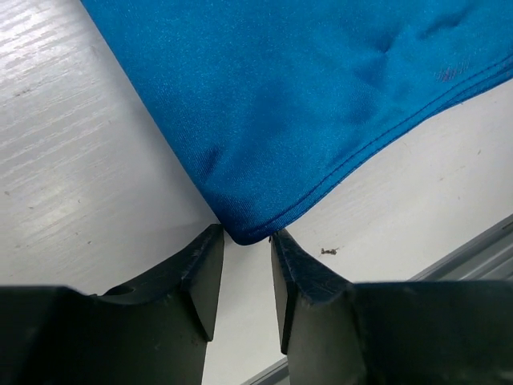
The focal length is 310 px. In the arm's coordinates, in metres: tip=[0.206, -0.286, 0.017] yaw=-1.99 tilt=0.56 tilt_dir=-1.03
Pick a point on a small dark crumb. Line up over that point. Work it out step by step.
Small dark crumb: pixel (332, 252)
Where the gripper would land: (246, 230)
Offset right in the picture ≈ 0.058 m
Offset up in the picture ≈ -0.033 m
Picture right, in the arm's axes = (cos(yaw), sin(yaw)) = (cos(-1.99), sin(-1.99)) = (-0.407, -0.913)
Picture up, in the arm's axes = (-sin(yaw), cos(yaw)) = (0.913, -0.407)
Move = offset right × picture right + offset up × picture up = 0.058 × (-0.407, -0.913) + (-0.033) × (0.913, -0.407) = (-0.054, -0.040) m
Goal = tip + move = (0.206, -0.286) + (-0.054, -0.040) = (0.152, -0.326) m
Distance to move = √((-0.054)² + (-0.040)²) = 0.067 m
Lined up already (within 0.02 m)? 0.067 ≥ 0.02, so no
